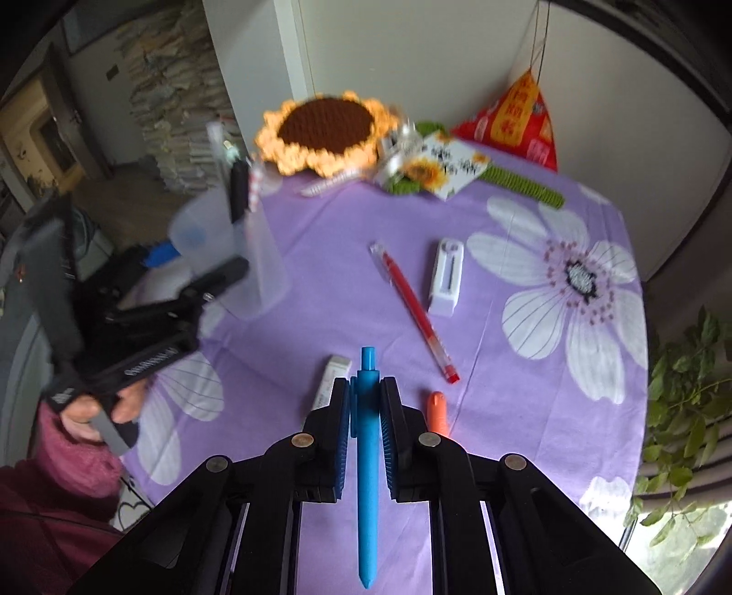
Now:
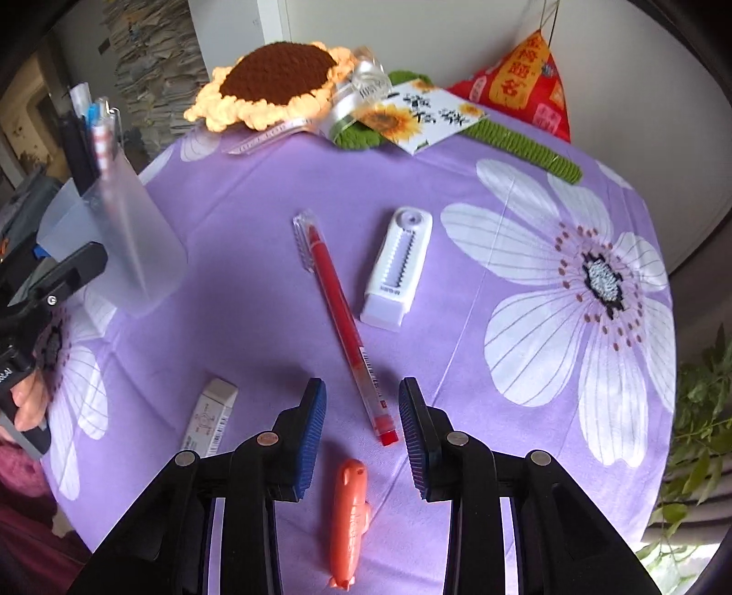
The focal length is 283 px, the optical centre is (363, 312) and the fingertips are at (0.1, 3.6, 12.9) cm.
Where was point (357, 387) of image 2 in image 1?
[431, 351]
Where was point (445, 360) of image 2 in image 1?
[480, 332]
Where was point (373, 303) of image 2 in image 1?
[436, 301]
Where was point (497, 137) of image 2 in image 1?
[501, 179]
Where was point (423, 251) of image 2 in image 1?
[460, 268]
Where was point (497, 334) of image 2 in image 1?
[509, 316]
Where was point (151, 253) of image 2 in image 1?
[268, 269]
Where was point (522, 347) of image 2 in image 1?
[525, 324]
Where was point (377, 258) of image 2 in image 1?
[433, 273]
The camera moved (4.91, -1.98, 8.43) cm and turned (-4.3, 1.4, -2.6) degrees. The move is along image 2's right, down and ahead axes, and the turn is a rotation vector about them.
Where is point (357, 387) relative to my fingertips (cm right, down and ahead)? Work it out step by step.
In image 1: (431, 351)
Lens distortion: small
Without the rotation = (431, 351) rotated by (4.3, -1.4, 2.6) degrees = (422, 332)
Shift in x = 422 - 357 = 65 px
Pixels from centre = 422 - 363 = 59 px
Depth = (focal length × move right - pixels from centre × move ahead) / shift = (283 × 4.91 - 59 × 8.43) / 65 = (1389.53 - 497.37) / 65 = 892.16 / 65 = 13.7 cm
Right of the camera = (x - centre x) × depth / focal length = (357 - 363) × 13.7 / 283 = -0.3 cm
Down from the camera = (y - centre y) × depth / focal length = (387 - 312) × 13.7 / 283 = 3.6 cm
Offset = (right, down, depth) - fingertips = (-0.3, 3.6, 13.7) - (0.1, 3.6, 12.9) = (-0.4, 0.0, 0.8) cm
Between the fingers? maybe
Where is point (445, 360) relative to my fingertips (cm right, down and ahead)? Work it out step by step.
In image 1: (480, 332)
Lens distortion: small
Without the rotation = (480, 332) rotated by (4.3, -1.4, 2.6) degrees = (471, 316)
Shift in y = 316 - 360 = -44 px
Pixels from centre = 316 - 312 = 4 px
Depth = (focal length × move down - pixels from centre × move ahead) / shift = (283 × (-1.98) - 4 × 8.43) / (-44) = (-560.34 - 33.72) / (-44) = -594.06 / (-44) = 13.5 cm
Right of the camera ≈ 4.1 cm
Down from the camera ≈ 2.4 cm
Offset = (right, down, depth) - fingertips = (4.1, 2.4, 13.5) - (0.1, 3.6, 12.9) = (4.0, -1.2, 0.6) cm
Between the fingers? maybe
